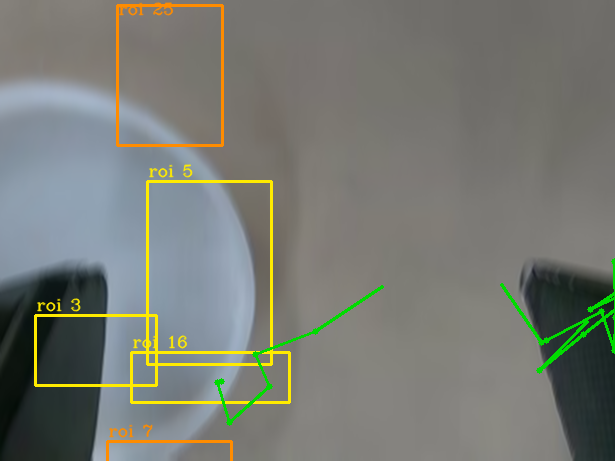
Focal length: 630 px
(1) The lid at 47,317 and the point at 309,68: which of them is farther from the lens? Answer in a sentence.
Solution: When the lid at 47,317 and the point at 309,68 are compared by camera distance, the farther is the point at 309,68.
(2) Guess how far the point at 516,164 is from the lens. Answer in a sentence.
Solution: Measured from the camera, the point at 516,164 is 11.3 cm away.
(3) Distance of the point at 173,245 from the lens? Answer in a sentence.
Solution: From where the picture was taken, the point at 173,245 is about 10.8 cm away.
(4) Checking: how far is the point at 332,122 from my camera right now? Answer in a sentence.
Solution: The z-distance from the camera to the point at 332,122 is 10.9 cm.
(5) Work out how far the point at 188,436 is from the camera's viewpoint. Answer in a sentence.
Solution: The point at 188,436 lies at roughly 11.4 cm from the camera.
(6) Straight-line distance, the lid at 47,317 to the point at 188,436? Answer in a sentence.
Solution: The vector from the lid at 47,317 to the point at 188,436 has a length of 5.1 cm.
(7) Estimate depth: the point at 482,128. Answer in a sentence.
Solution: The point at 482,128 has a depth from the camera of 11.2 cm.
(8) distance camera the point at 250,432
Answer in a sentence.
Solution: The range from the camera to the point at 250,432 is 11.6 cm.
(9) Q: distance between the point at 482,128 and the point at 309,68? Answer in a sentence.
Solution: The distance from the point at 482,128 to the point at 309,68 is 3.2 cm.
